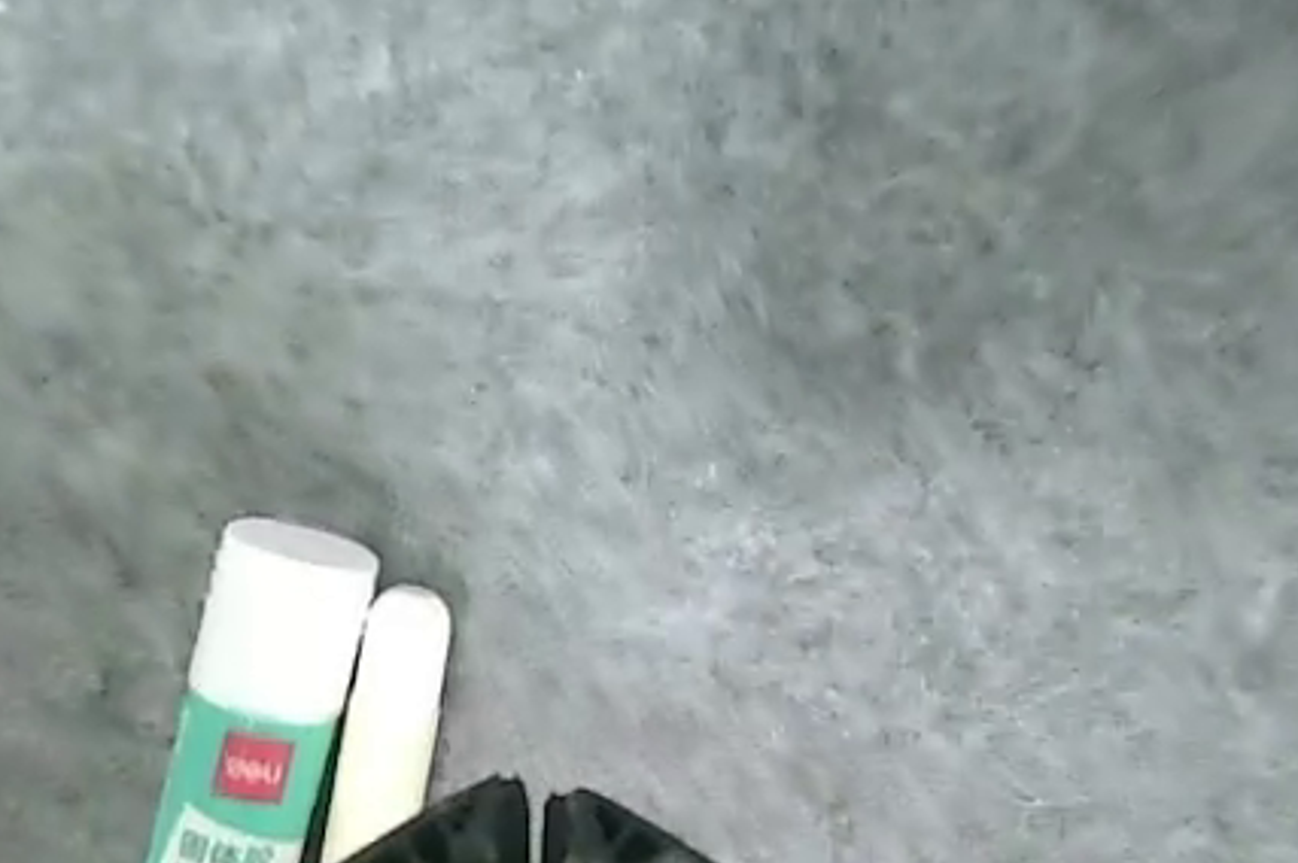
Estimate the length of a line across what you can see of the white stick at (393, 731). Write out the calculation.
True size ≈ 1.2 cm
Edges: (344, 722), (437, 739)
Size in pixels = √((437 - 344)² + (739 - 722)²) = 95 px
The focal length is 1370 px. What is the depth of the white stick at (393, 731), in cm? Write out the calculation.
Depth = focal length · true size / size in pixels = 1370 · 1.2 / 95 = 17.3 cm
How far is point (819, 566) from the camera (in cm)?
17.9
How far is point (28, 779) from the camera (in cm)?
19.8
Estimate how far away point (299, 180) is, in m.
0.178
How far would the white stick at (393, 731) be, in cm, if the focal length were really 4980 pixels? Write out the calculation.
Depth = focal length · true size / size in pixels = 4980 · 1.2 / 95 = 62.9 cm
